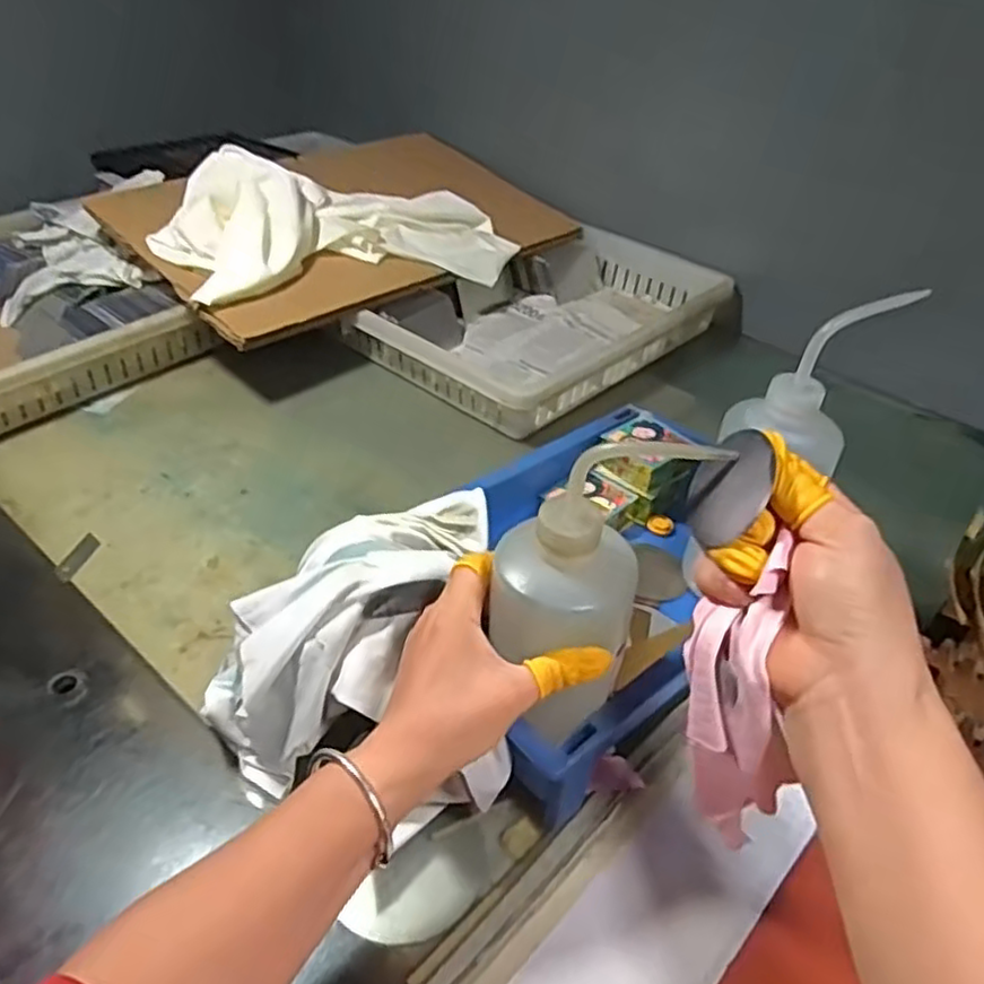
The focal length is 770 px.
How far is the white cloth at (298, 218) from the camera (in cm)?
85.4
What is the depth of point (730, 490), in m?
0.313
